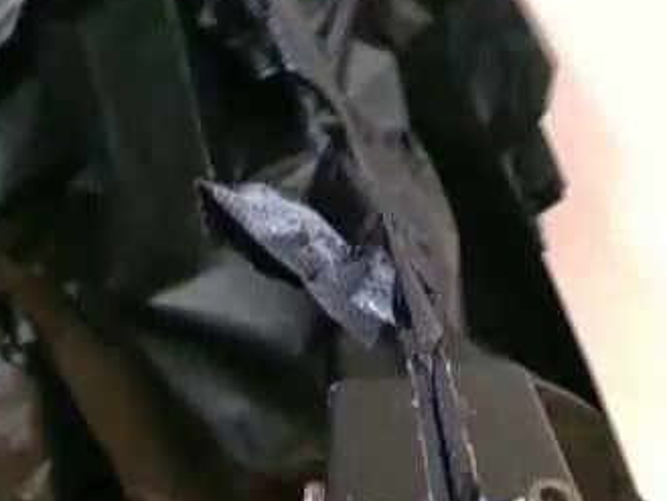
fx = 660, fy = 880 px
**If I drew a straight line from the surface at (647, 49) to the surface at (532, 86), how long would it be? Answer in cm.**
approximately 9.1cm

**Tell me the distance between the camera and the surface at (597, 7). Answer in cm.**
approximately 39.9cm

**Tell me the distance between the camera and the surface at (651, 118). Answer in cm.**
approximately 41.4cm

